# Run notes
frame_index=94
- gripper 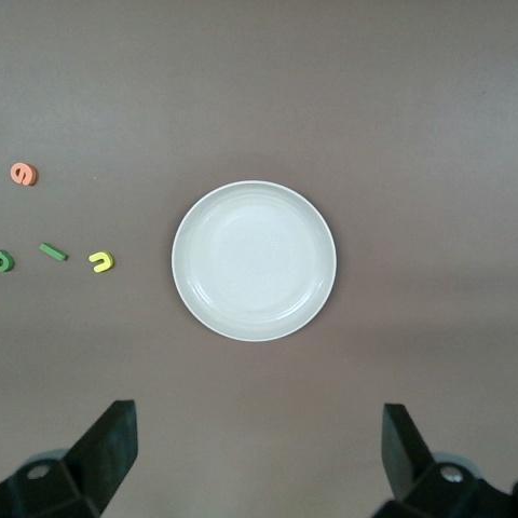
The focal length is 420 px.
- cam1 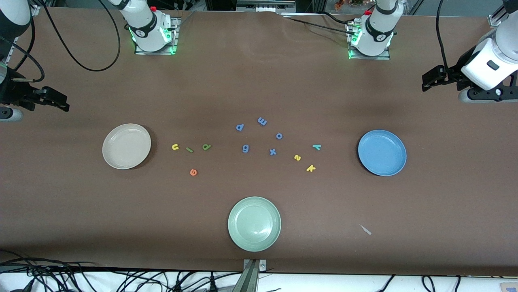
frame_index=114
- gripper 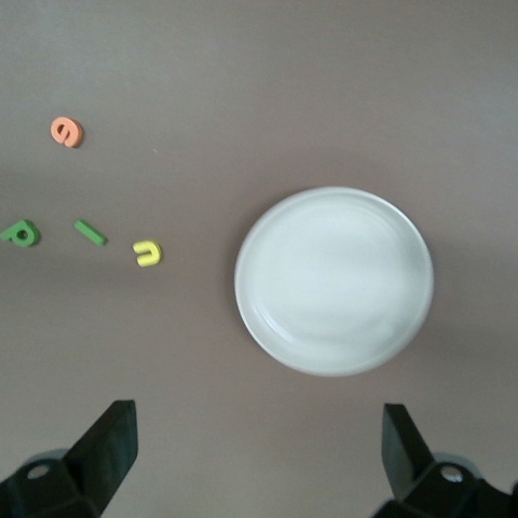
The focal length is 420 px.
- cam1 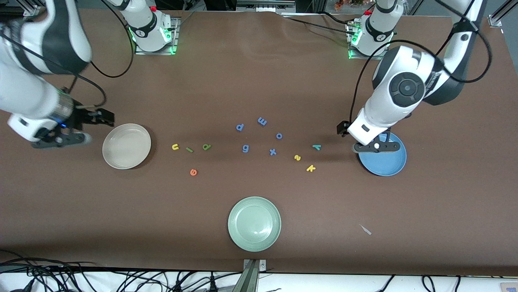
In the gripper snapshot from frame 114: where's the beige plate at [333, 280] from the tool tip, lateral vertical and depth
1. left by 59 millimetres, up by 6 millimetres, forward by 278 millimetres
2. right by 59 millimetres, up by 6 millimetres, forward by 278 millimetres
2
